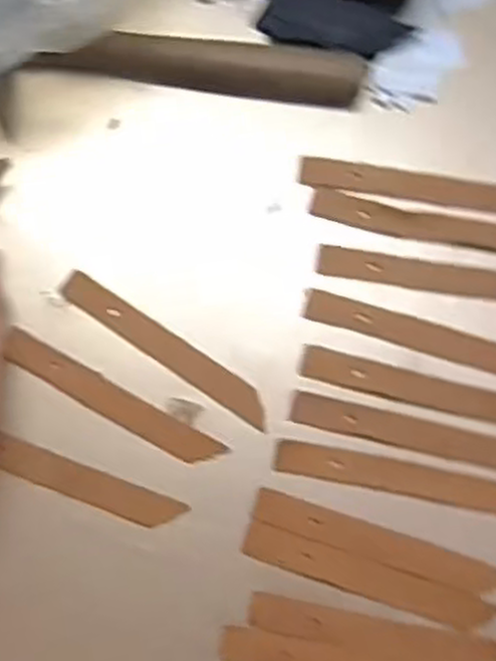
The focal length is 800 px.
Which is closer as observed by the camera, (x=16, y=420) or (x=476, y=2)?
(x=16, y=420)

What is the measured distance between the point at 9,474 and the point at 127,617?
0.09m

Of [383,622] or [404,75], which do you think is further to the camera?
[404,75]

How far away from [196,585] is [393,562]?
3.79 inches

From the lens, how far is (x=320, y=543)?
0.40 meters

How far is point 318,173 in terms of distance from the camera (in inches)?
16.98

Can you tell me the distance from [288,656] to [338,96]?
0.939 feet

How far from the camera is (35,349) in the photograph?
1.336 ft

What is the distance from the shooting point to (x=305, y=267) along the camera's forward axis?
1.383 ft

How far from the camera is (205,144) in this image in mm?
432

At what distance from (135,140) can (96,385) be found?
0.13m

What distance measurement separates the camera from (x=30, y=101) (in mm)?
434

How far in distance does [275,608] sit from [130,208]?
216 millimetres

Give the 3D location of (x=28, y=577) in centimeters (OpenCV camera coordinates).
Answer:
(-10.6, 11.8, 38.9)

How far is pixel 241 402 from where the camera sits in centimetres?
40.8

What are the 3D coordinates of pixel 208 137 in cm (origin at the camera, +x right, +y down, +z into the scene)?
(-2.2, -10.5, 43.2)

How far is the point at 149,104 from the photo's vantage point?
0.43 meters

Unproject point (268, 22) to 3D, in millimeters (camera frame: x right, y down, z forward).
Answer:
(11, -171, 438)

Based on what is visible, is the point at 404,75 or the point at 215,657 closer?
the point at 215,657

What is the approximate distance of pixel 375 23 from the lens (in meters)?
0.43

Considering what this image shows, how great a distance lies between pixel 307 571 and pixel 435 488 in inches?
2.96
